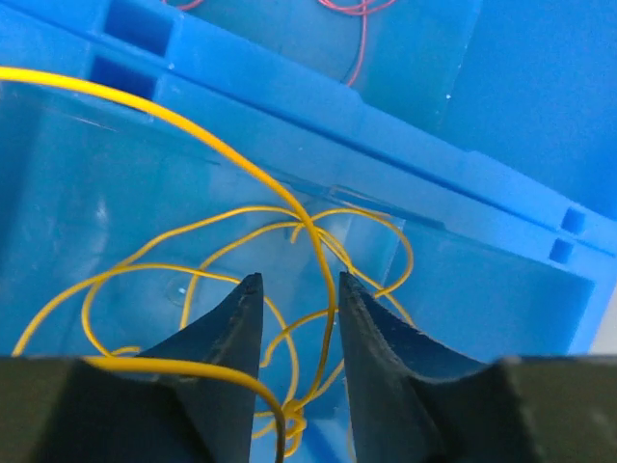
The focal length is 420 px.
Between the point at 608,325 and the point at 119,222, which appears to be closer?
the point at 119,222

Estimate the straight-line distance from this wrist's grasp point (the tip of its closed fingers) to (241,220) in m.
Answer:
0.065

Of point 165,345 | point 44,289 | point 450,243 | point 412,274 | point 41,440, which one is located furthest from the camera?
point 412,274

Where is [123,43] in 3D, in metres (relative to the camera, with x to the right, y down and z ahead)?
(-0.032, -0.033, 0.072)

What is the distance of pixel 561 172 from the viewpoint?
16.7 centimetres

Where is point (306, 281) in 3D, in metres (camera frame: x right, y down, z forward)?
(-0.001, 0.027, 0.223)

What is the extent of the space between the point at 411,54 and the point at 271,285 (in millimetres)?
141

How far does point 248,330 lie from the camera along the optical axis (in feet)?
0.303

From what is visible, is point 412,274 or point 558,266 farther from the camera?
point 412,274

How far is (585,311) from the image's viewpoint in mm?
148

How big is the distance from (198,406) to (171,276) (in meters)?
0.150

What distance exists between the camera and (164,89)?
0.076m

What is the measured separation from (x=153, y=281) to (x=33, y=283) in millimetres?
48

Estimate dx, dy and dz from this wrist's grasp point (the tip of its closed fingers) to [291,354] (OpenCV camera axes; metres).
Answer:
(-0.006, 0.050, 0.079)

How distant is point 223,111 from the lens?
82mm

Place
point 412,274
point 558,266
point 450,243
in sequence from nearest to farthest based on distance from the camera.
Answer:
point 558,266
point 450,243
point 412,274

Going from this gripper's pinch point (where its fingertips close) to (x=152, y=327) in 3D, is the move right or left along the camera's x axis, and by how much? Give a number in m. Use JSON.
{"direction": "left", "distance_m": 0.070}

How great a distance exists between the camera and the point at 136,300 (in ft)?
0.622

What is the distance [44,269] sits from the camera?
0.173 m

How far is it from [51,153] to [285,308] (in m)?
0.129

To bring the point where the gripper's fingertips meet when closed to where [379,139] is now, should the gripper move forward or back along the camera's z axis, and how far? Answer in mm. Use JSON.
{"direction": "back", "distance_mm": 52}

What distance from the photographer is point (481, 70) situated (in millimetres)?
219

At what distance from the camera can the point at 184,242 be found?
194 mm

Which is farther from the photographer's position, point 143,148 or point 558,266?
point 143,148

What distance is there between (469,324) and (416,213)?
0.334 ft

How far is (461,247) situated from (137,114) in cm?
16.4

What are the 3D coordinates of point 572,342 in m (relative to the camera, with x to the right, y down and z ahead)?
(0.095, 0.040, 0.150)
